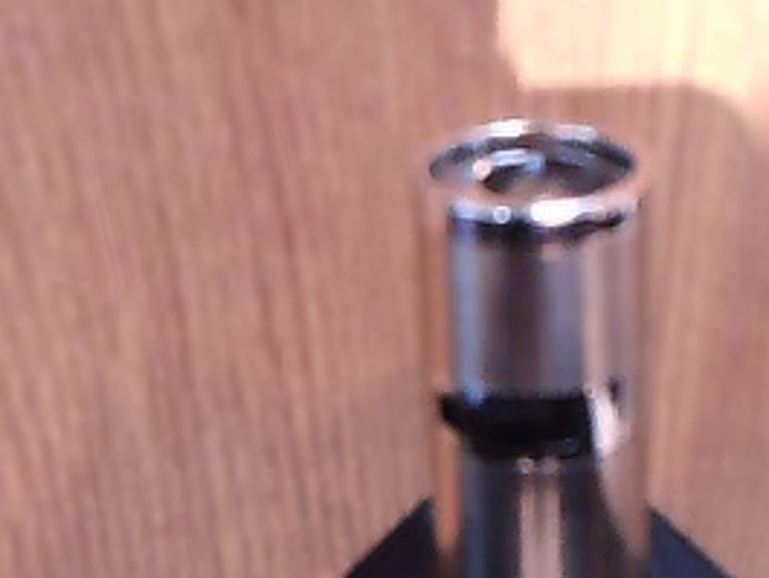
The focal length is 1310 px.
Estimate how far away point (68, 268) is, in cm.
13.7
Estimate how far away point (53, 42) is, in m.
0.13
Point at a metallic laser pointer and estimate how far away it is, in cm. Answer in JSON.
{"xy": [532, 204], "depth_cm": 8.1}
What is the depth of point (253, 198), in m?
0.13
